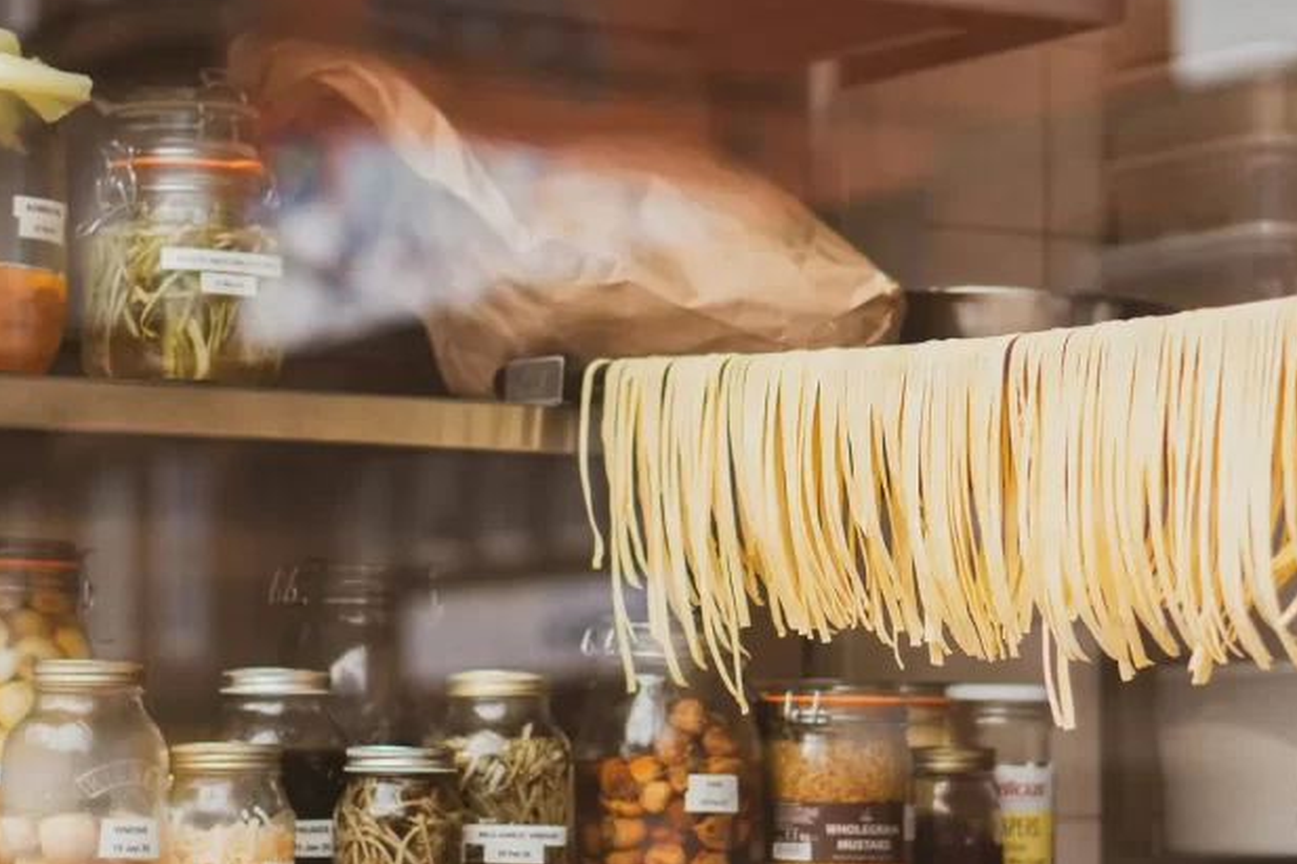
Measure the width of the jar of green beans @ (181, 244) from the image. I'd put it at 0.14 metres.
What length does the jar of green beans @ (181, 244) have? I'd put the jar of green beans @ (181, 244) at 0.20 metres.
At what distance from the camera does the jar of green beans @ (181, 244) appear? I'd say 2.66 metres.
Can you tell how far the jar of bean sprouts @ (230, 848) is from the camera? The jar of bean sprouts @ (230, 848) sits about 2.61 metres away.
